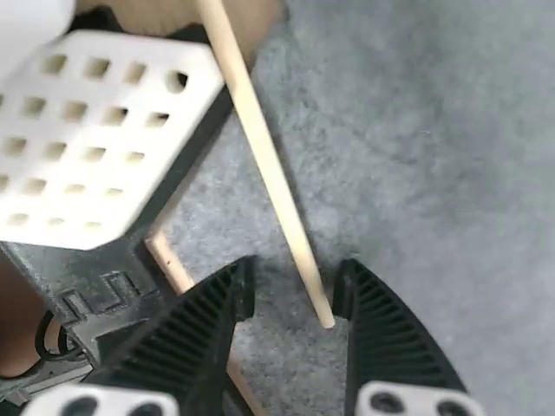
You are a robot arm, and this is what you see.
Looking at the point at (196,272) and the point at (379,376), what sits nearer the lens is the point at (379,376).
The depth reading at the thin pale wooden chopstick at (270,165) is 102 mm.
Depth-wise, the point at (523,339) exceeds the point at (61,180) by 39 mm.
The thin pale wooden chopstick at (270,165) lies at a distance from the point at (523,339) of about 103 mm.
